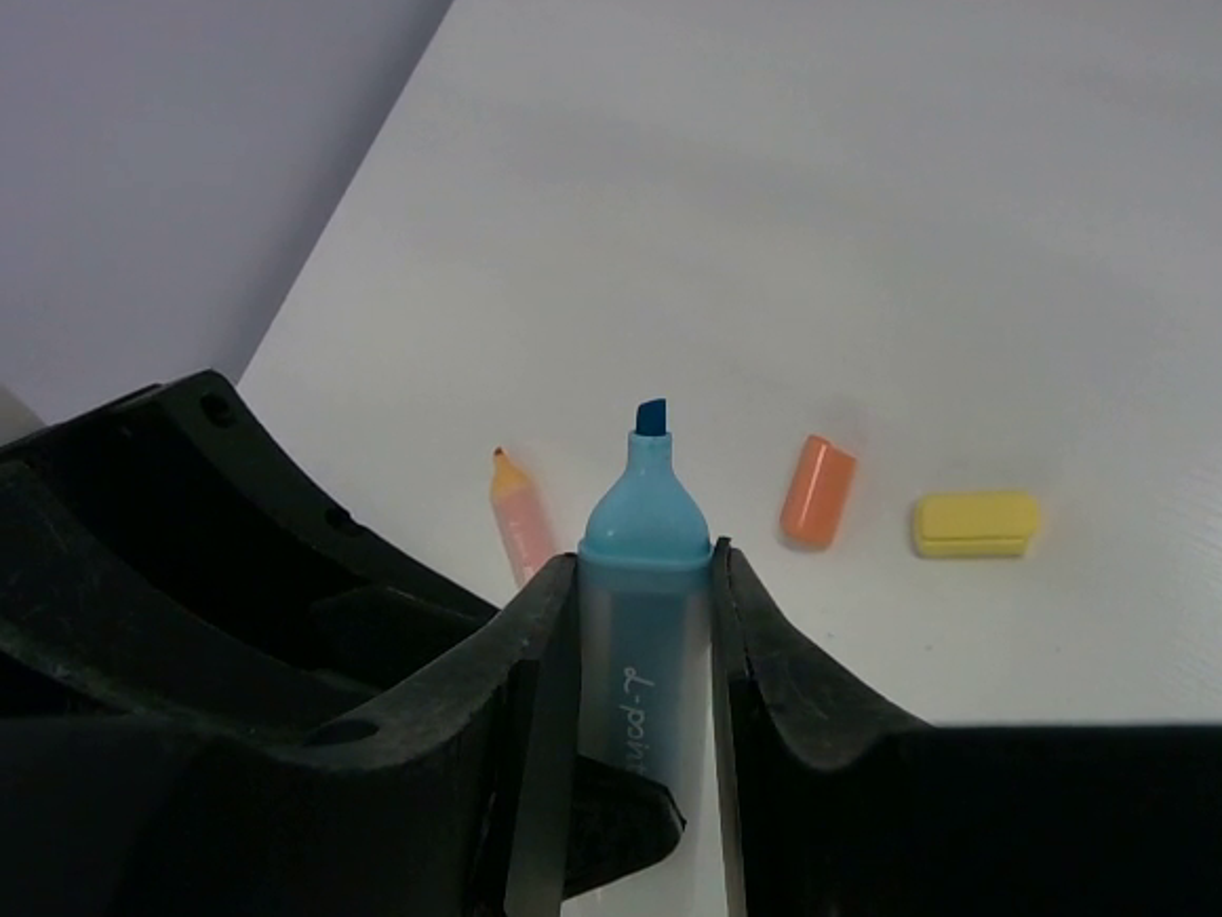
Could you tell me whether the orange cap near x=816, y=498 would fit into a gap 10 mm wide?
No.
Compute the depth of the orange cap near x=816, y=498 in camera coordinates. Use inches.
Approx. 12.9 in.
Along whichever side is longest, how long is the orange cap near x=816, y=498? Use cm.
Approx. 4.0 cm.
